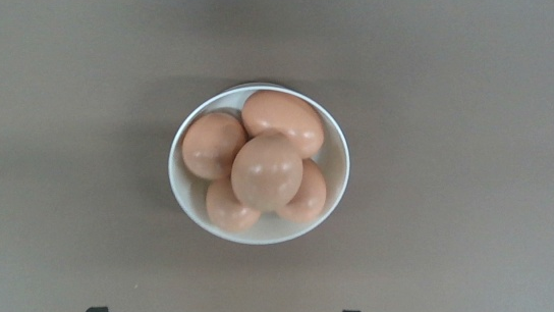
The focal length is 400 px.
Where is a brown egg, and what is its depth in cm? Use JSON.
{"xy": [285, 113], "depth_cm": 24.8}
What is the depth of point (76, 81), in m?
0.278
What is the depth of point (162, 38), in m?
0.264
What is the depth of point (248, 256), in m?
0.359
